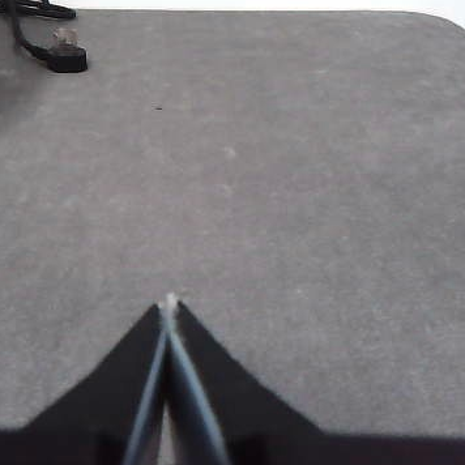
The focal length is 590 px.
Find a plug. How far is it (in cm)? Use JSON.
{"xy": [67, 58], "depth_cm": 55.7}
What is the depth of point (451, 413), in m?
0.254
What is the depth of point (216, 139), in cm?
45.7
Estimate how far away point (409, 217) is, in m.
0.376
